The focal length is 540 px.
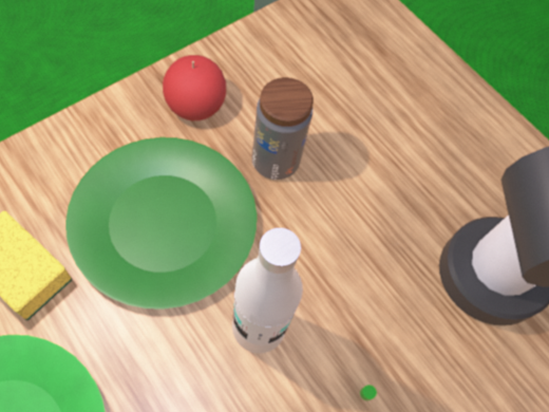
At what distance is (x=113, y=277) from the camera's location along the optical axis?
0.602 metres

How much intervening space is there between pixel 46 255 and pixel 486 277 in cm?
48.2

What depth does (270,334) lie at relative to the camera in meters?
0.517

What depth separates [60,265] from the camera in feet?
1.888

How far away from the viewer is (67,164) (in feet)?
2.223

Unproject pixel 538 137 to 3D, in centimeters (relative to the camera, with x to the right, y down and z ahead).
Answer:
(34.9, -8.9, 76.2)

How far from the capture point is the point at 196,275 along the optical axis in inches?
24.24

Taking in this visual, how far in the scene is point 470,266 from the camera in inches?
24.66

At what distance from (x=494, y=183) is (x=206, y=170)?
1.206 ft

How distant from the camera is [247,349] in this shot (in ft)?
1.919

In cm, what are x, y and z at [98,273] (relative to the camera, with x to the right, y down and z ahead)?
(-20.0, 7.6, 60.1)

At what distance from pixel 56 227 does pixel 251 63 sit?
350 millimetres

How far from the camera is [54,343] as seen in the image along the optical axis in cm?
55.3

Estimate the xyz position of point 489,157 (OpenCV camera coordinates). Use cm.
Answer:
(27.8, -6.1, 74.0)

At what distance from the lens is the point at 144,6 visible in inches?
82.03
